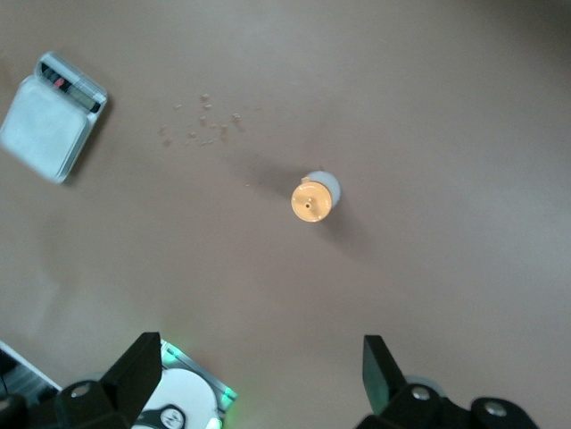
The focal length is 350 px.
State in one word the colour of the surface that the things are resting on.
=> Beige
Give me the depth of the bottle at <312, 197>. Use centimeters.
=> 44.9 cm
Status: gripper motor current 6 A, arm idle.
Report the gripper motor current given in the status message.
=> 6 A
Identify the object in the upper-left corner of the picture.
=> It looks like a small digital scale with a silver platform and a display.
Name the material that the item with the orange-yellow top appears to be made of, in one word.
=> Plastic
